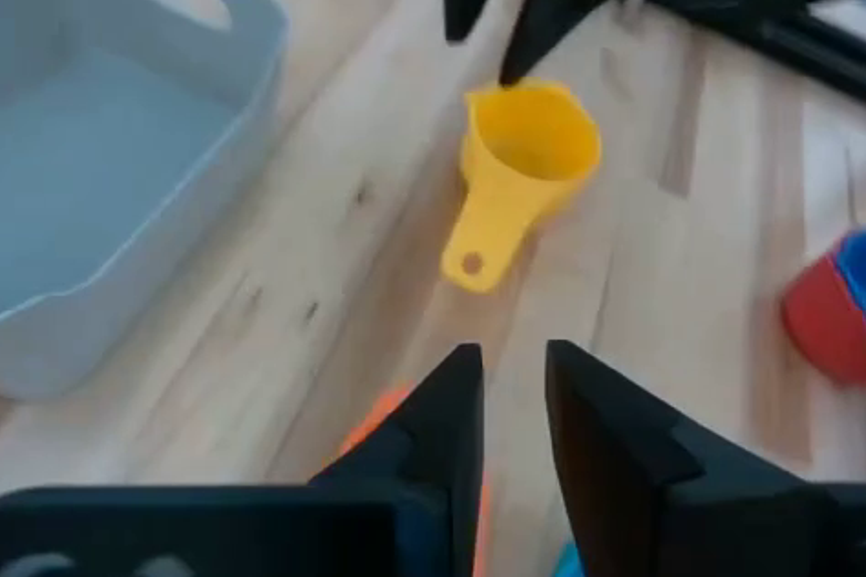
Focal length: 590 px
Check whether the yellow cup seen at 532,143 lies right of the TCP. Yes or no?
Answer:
yes
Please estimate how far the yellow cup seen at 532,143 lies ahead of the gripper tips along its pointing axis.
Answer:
0.269 m
